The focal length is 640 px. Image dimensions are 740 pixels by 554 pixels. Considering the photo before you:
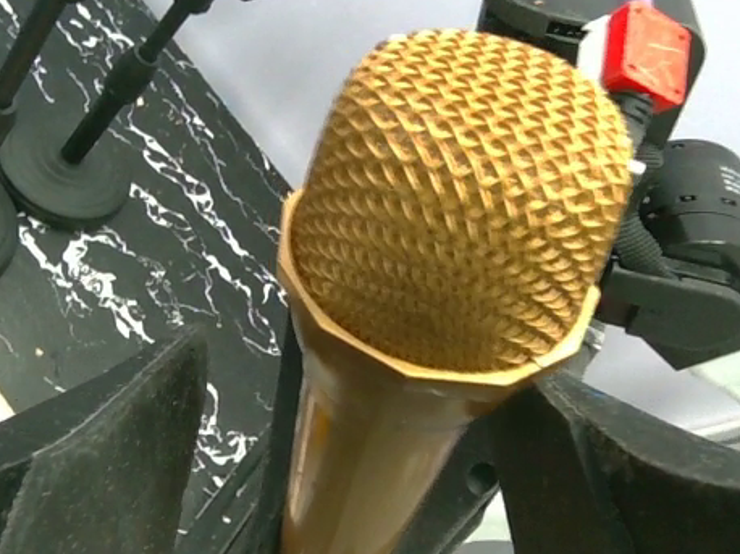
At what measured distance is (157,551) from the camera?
10.5cm

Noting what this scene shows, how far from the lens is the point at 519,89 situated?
0.078 m

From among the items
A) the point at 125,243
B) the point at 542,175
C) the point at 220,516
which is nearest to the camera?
the point at 542,175

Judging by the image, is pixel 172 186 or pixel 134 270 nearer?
pixel 134 270

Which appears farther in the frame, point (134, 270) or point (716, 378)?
point (134, 270)

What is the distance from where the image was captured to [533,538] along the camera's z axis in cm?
10.2

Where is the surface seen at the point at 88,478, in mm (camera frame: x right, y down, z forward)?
(-34, 25, 76)

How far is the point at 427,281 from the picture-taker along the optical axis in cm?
7.8

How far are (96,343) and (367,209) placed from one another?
17.15 inches

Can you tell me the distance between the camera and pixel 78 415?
0.088 m

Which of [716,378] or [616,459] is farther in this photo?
[716,378]

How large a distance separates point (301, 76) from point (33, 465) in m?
0.620

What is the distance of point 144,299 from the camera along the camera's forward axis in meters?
0.503

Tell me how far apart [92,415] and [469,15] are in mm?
533

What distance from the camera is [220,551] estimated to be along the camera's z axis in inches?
18.48

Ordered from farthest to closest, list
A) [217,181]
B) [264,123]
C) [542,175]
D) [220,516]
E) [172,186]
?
[264,123] → [217,181] → [172,186] → [220,516] → [542,175]

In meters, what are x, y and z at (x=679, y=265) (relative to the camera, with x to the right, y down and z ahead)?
(0.109, -0.004, 0.226)

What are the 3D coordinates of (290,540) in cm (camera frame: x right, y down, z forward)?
(-2.2, 7.2, 17.4)

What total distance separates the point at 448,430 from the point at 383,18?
0.543 m

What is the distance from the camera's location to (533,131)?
74mm

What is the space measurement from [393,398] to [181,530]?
0.419 meters

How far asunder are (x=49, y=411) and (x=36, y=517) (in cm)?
3.1

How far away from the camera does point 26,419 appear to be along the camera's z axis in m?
0.088
